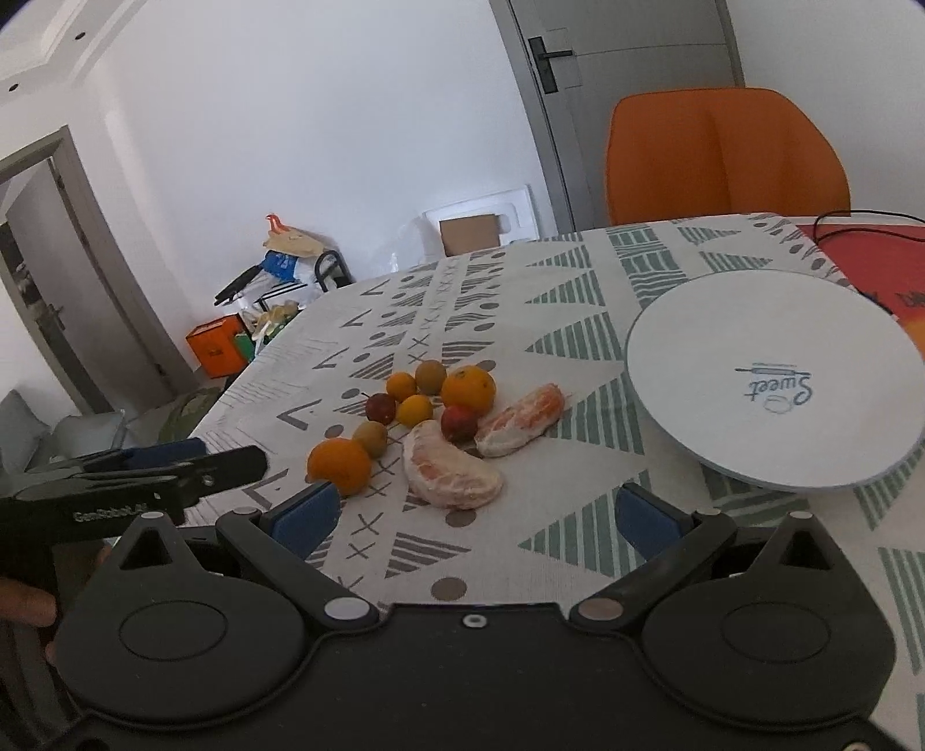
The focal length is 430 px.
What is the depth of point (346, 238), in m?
1.882
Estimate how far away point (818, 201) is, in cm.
52.7
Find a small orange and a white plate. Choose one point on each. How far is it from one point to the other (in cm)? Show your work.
Small orange: at (341, 463), depth ~ 26.9 cm
White plate: at (785, 379), depth ~ 23.1 cm
Gap across the image ~ 29.6 cm
Depth gap = 26.9 - 23.1 = 3.8 cm
Total distance = sqrt(gap across the image**2 + depth gap**2) = sqrt(29.6**2 + 3.8**2) = 29.8 cm
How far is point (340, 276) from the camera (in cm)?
193.2
